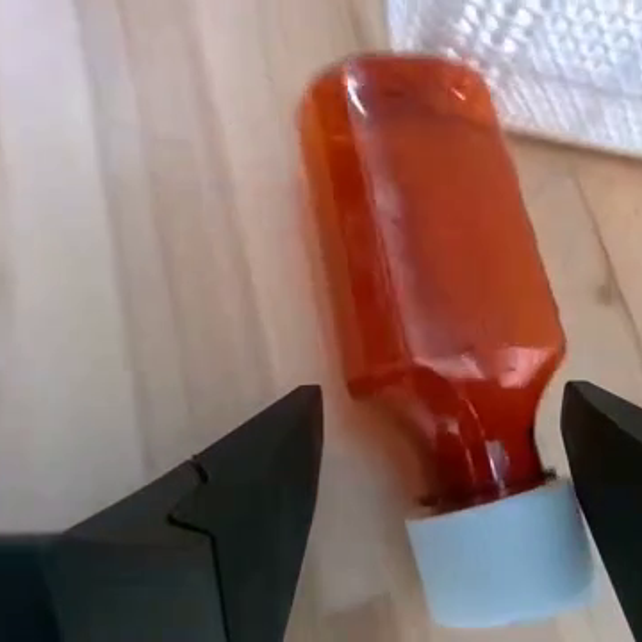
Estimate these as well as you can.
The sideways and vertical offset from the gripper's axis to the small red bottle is 0.3 cm left and 2.2 cm up.
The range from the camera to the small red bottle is 9.7 cm.
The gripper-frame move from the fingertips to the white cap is 0.5 cm right, 1.0 cm down and 2.3 cm back.
